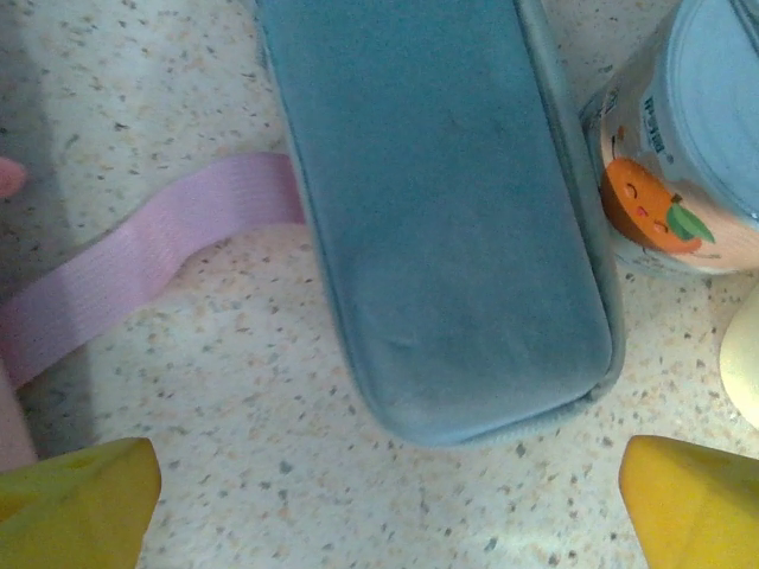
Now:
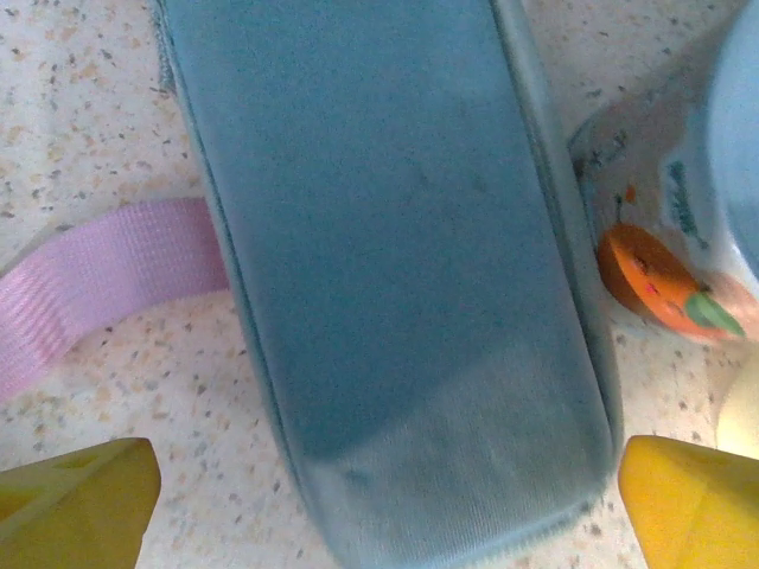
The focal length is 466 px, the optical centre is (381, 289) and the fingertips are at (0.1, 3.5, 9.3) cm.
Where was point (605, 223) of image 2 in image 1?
[605, 162]
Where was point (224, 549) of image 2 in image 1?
[290, 440]
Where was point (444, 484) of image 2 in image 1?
[468, 358]
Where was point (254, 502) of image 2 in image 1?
[314, 402]
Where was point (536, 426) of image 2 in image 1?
[545, 319]
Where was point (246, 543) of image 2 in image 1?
[307, 436]
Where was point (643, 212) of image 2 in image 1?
[629, 145]
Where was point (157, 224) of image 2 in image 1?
[247, 170]
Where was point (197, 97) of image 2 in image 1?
[283, 70]
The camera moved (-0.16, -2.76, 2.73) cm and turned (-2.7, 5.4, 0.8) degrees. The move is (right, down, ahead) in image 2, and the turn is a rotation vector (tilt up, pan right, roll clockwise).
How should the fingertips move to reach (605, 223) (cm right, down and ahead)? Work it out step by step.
Same point in image 1: (605, 162)
Lens distortion: small
With the camera's turn undone = (605, 162) rotated by (2.7, -5.4, -0.8) degrees = (554, 141)
Disparity in y = 141 - 223 = -82 px
Pixels from centre = 141 - 289 = -148 px
Depth = (focal length · move down - pixels from centre · move ahead) / disparity = (466 · (-2.76) - (-148) · 2.73) / (-82) = (-1286.16 - (-404.04)) / (-82) = -882.12 / (-82) = 10.8 cm
Right of the camera = (x - centre x) · depth / focal length = (605 - 381) · 10.8 / 466 = 5.2 cm
Down from the camera = (y - centre y) · depth / focal length = (223 - 289) · 10.8 / 466 = -1.5 cm
Offset = (right, down, depth) - fingertips = (5.2, -1.5, 10.8) - (0.1, 3.5, 9.3) = (5.1, -5.0, 1.5) cm
Would the fingertips close on that exact spot? no
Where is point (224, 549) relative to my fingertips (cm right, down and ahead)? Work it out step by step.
Same point in image 1: (290, 440)
Lens distortion: small
With the camera's turn undone = (290, 440) rotated by (2.7, -5.4, -0.8) degrees = (247, 421)
Disparity in y = 421 - 549 = -128 px
Pixels from centre = 421 - 289 = 132 px
Depth = (focal length · move down - pixels from centre · move ahead) / disparity = (466 · (-2.76) - 132 · 2.73) / (-128) = (-1286.16 - 360.36) / (-128) = -1646.52 / (-128) = 12.9 cm
Right of the camera = (x - centre x) · depth / focal length = (224 - 381) · 12.9 / 466 = -4.3 cm
Down from the camera = (y - centre y) · depth / focal length = (549 - 289) · 12.9 / 466 = 7.2 cm
Offset = (right, down, depth) - fingertips = (-4.3, 7.2, 12.9) - (0.1, 3.5, 9.3) = (-4.4, 3.7, 3.6) cm
Would the fingertips close on that exact spot? no
